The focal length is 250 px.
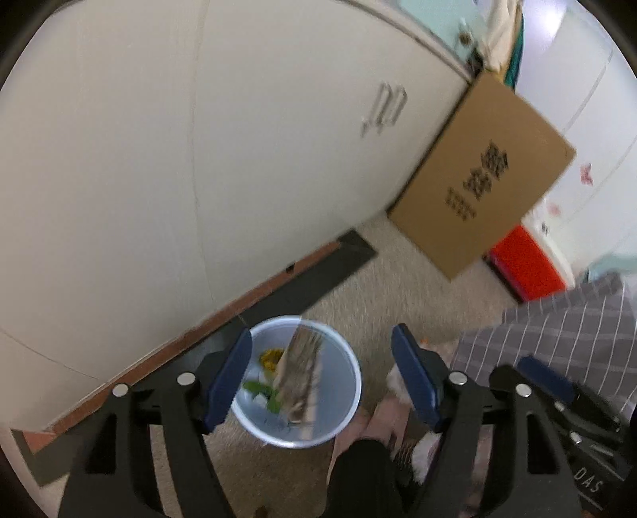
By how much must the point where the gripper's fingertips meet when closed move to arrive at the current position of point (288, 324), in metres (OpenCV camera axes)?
(-0.061, 0.078, 0.341)

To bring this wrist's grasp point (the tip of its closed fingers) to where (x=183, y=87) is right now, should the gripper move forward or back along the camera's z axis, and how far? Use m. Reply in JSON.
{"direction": "forward", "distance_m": 0.030}

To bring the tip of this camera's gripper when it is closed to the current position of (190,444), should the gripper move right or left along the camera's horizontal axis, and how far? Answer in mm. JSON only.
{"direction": "left", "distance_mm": 34}

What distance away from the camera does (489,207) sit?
76.1 centimetres

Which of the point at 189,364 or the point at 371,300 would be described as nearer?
the point at 189,364

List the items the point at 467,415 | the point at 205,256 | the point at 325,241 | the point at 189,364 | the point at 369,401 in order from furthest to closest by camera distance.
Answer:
the point at 325,241 → the point at 369,401 → the point at 189,364 → the point at 205,256 → the point at 467,415

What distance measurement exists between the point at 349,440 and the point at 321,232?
1.971ft

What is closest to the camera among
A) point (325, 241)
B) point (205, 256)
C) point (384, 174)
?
point (205, 256)

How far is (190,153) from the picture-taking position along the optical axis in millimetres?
232

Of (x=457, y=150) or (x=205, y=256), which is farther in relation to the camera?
(x=457, y=150)

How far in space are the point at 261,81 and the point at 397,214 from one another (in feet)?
3.20

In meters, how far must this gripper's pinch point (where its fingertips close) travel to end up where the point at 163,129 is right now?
0.24

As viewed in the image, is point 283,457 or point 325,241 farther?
point 325,241

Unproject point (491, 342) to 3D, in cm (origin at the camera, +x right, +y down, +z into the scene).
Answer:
(29.1, 12.9, 32.7)

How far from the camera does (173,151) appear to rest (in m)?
0.21

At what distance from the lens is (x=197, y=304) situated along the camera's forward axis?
51.2 cm

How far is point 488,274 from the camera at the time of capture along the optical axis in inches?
46.60

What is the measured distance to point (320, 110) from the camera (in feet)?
1.06

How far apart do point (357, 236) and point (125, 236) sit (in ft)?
2.89

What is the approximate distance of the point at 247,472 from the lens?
453mm

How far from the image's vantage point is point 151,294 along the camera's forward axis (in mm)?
354

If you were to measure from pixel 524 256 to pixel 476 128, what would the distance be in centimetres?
78.7

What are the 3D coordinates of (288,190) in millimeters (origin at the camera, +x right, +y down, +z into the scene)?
(-60, -143, 446)

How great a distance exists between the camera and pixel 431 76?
41.9 centimetres

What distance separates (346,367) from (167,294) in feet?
1.24

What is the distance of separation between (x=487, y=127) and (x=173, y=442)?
3.280 ft

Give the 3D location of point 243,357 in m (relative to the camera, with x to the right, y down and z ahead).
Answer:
(-0.035, 0.041, 0.103)
